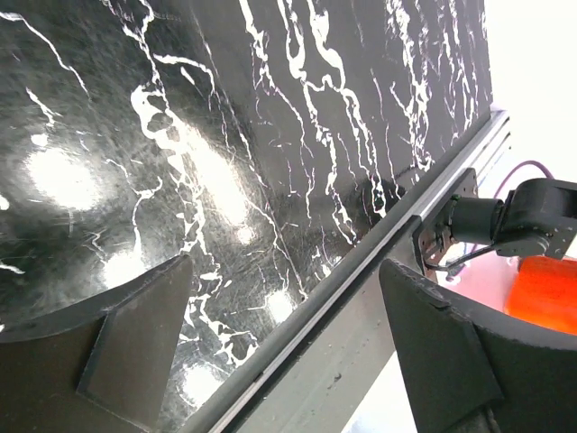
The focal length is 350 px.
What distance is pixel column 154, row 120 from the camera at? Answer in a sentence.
The range from the camera to pixel column 154, row 120 is 0.206 m.
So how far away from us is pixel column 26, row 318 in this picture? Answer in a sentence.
The estimated depth of pixel column 26, row 318 from the camera is 0.172 m.
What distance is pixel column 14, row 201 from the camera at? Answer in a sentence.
The camera depth at pixel column 14, row 201 is 0.164 m.
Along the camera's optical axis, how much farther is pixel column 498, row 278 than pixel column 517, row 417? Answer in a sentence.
The depth gap between pixel column 517, row 417 and the farther pixel column 498, row 278 is 0.636 m.
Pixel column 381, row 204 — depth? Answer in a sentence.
The range from the camera to pixel column 381, row 204 is 0.383 m.
